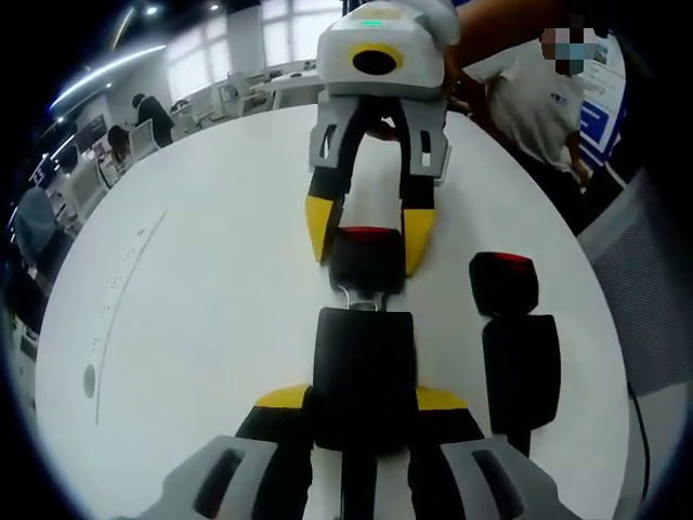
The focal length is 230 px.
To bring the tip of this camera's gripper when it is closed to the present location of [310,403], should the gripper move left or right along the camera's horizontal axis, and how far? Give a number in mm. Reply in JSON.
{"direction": "left", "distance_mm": 23}

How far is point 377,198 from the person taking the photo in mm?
223

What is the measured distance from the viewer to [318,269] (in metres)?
0.174

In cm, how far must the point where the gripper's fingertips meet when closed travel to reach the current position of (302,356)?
4.3

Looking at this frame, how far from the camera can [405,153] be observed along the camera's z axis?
0.144 meters

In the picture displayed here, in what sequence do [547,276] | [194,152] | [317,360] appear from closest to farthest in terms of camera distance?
[317,360], [547,276], [194,152]

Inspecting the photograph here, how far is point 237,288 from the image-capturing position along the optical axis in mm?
165

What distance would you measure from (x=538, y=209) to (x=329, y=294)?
11.80 inches

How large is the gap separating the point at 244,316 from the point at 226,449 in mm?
112

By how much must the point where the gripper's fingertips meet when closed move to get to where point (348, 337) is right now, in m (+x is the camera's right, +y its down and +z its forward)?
(-0.007, -0.030, -0.004)

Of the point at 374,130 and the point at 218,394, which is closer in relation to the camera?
the point at 218,394

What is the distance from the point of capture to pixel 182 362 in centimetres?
12.8

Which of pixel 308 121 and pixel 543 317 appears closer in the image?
pixel 543 317

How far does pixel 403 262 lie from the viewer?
0.158 metres

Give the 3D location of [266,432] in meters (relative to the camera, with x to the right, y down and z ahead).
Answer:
(-0.031, 0.054, 0.065)

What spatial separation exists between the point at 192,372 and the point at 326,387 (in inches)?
4.26

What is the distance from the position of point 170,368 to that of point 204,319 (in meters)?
0.051

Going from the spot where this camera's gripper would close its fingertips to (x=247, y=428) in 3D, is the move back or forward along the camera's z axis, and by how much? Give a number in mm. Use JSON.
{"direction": "back", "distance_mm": 50}

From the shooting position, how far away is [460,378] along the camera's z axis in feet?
0.413

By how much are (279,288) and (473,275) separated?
5.72 inches

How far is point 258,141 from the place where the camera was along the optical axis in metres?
0.341

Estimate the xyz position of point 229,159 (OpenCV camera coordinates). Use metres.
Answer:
(-0.210, -0.201, 0.305)

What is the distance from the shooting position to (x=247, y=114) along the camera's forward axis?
6.262ft

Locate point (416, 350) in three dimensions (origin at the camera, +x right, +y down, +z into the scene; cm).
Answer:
(3.9, 4.5, 13.8)

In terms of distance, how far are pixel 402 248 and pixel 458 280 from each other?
0.054 metres

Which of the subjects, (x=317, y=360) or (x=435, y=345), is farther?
(x=435, y=345)

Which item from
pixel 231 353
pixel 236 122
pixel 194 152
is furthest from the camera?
pixel 236 122
